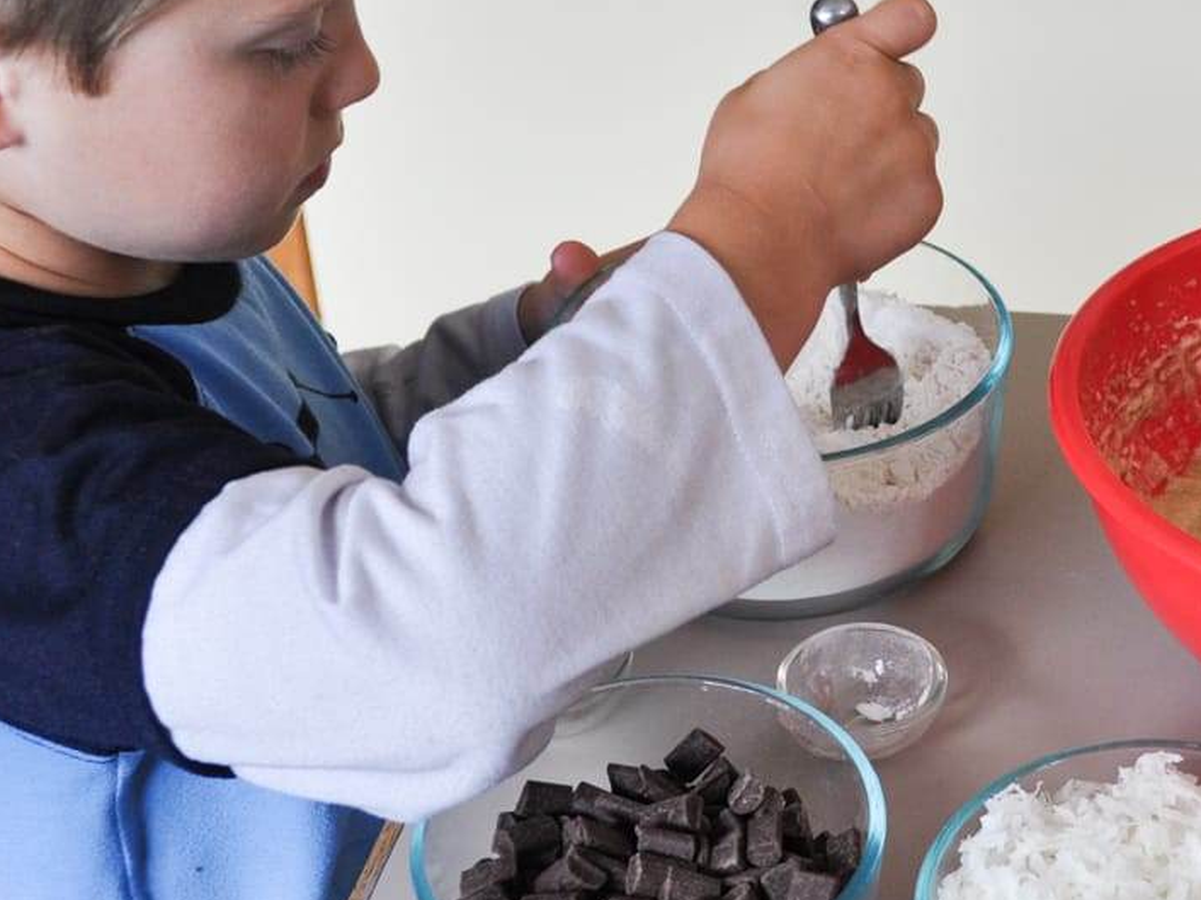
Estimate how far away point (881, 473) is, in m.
0.934
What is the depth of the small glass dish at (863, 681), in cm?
88.2
